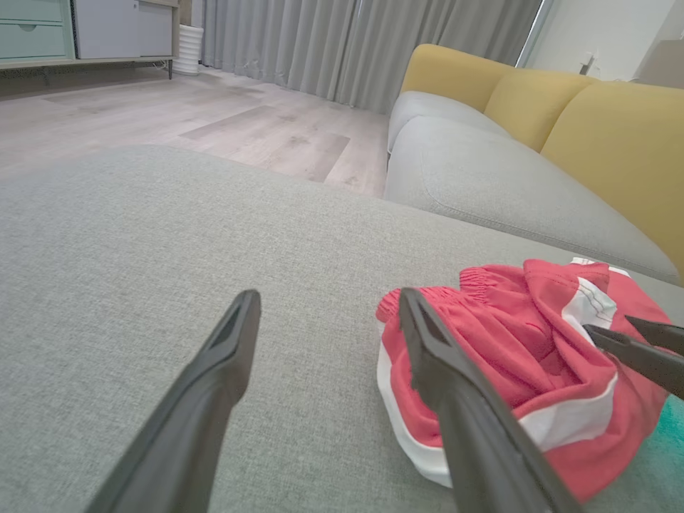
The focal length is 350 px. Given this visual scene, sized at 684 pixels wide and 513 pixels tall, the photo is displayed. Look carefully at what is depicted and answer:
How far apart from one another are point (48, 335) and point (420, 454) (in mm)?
212

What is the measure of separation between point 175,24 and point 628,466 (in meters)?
3.183

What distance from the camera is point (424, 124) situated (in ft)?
4.441

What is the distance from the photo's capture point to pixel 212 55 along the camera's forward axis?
352.4 centimetres

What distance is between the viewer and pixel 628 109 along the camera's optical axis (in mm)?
1071

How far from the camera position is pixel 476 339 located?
0.195 m

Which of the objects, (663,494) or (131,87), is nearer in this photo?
(663,494)

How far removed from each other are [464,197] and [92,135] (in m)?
1.509

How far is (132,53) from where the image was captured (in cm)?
213.7

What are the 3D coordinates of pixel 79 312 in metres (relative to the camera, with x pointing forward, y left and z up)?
(0.202, 0.160, -0.034)

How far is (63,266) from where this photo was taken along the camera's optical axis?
229 mm

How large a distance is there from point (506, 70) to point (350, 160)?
58.67 inches

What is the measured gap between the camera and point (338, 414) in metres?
0.189

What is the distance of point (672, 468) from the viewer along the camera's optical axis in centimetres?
20.6

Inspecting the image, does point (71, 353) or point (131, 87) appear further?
point (131, 87)

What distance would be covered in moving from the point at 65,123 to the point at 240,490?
183.9cm

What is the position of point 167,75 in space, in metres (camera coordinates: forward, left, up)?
(2.727, 1.379, 1.435)

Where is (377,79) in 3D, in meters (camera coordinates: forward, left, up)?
(3.469, -0.351, 1.723)

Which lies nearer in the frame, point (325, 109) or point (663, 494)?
point (663, 494)

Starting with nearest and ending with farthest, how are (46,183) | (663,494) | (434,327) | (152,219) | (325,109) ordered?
(434,327) → (663,494) → (152,219) → (46,183) → (325,109)

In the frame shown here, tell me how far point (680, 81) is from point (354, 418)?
6.081ft

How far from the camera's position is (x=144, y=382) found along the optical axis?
0.586 ft

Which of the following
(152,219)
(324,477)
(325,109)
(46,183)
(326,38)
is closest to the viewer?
(324,477)
